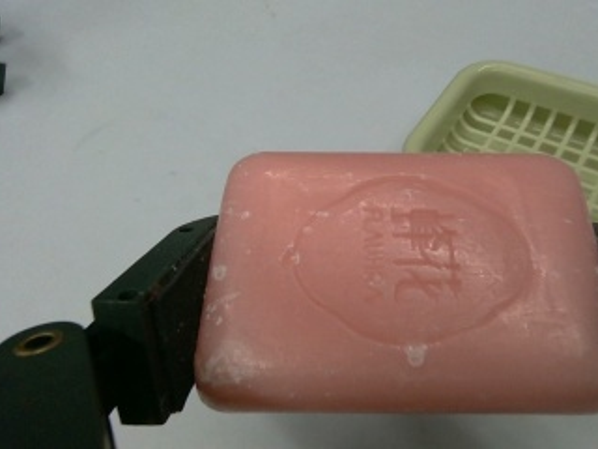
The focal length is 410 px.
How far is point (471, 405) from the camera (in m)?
0.066
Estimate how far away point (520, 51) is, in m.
0.246
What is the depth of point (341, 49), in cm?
26.3
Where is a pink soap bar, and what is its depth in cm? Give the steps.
Location: (408, 287)
Edges: (411, 156), (411, 410)
Span in pixels = 410 - 156 = 254 px
Real span ≈ 4.8 cm
Distance = focal length · real span / span in pixels = 410 · 4.8 / 254 = 7.7 cm
